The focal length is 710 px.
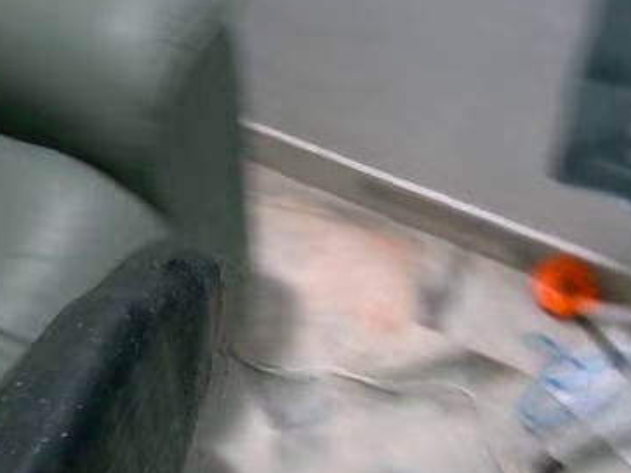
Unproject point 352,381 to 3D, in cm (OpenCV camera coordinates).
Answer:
(5.3, 20.6, 100.4)

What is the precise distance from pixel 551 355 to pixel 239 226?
1.649 feet

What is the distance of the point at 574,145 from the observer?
32.19 inches

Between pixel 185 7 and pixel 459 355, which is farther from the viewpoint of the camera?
pixel 459 355

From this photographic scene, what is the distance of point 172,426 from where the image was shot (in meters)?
0.086

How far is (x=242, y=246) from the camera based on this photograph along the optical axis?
2.897ft

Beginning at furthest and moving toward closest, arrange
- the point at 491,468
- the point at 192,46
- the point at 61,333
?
the point at 491,468 > the point at 192,46 > the point at 61,333

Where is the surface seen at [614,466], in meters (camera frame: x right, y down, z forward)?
(0.392, 0.303, 0.894)

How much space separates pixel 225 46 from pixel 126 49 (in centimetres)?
11.4

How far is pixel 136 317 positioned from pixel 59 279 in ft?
1.805

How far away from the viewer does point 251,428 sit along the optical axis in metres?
0.963

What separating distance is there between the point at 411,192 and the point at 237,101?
1.463 feet

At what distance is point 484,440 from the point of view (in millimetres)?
930

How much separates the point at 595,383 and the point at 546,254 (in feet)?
0.704

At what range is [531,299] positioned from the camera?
109.2cm

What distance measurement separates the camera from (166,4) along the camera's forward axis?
674 millimetres

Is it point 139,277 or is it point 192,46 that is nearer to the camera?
point 139,277

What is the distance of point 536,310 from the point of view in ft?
3.535

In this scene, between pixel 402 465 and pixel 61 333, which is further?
pixel 402 465

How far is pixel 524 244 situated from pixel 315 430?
17.10 inches

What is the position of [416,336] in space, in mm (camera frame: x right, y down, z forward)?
(152, 150, 1054)

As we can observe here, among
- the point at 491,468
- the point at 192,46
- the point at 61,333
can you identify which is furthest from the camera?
the point at 491,468

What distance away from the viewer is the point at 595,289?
1048 millimetres
